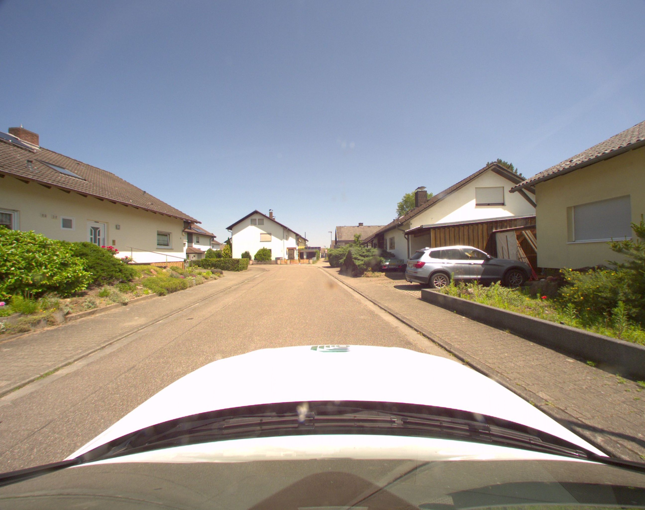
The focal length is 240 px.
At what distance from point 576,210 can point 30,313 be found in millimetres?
15306

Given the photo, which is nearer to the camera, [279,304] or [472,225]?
[279,304]

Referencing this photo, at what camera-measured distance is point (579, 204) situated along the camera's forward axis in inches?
310

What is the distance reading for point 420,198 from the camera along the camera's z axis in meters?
21.5

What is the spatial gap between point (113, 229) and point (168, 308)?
8.23m

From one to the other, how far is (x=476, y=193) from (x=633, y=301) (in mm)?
13336

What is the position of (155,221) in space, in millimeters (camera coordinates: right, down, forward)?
(-10830, -1986, 15256)

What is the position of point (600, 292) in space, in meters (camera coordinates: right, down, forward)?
(4.97, 0.70, 4.39)

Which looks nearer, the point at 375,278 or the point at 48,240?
the point at 48,240

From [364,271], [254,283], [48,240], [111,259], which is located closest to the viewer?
[48,240]

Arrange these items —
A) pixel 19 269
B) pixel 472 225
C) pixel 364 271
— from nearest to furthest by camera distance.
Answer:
pixel 19 269 < pixel 472 225 < pixel 364 271

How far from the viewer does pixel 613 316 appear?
192 inches

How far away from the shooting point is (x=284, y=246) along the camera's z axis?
4357cm

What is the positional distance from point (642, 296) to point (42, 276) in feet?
40.8

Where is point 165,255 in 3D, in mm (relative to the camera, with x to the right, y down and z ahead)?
(-10753, 134, 16039)

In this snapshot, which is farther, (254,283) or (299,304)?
(254,283)

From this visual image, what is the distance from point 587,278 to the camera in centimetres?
537

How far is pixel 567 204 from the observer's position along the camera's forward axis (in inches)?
321

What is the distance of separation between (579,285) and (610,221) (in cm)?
397

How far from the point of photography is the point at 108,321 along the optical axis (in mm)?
5961

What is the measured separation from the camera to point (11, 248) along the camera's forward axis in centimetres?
554

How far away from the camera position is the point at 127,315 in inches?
256

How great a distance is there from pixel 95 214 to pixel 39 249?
651 cm
